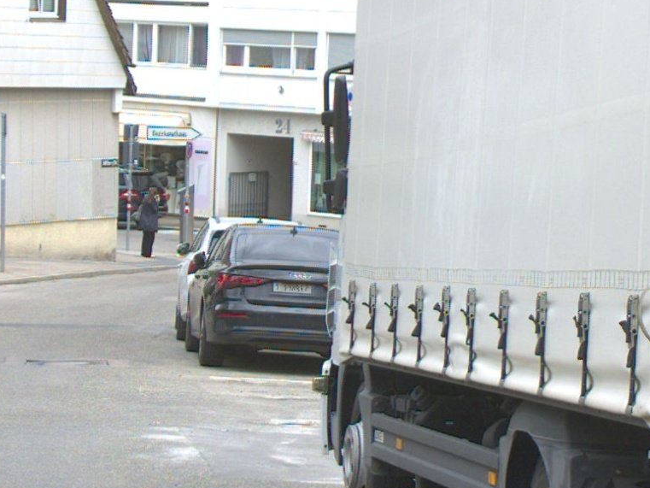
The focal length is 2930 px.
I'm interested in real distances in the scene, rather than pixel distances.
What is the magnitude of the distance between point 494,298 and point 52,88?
50.5 metres

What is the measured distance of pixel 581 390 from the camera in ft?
30.7

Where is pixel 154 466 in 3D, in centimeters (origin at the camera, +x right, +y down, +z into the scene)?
(-102, 132, 1744)

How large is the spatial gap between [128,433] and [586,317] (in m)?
11.0

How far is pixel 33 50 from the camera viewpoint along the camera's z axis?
59.8m

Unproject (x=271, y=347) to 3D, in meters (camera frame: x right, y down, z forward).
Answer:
(-0.53, 1.01, 28.59)

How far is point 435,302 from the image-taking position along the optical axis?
39.1 ft

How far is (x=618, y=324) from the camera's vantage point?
857 cm

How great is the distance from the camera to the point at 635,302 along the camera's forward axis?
8.62 metres

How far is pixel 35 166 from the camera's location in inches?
2372

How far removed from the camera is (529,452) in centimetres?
1031

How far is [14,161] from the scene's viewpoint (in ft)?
196

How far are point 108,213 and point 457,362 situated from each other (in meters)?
51.3

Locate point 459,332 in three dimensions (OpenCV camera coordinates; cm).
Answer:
(52, 34, 1136)

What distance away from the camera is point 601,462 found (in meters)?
9.53
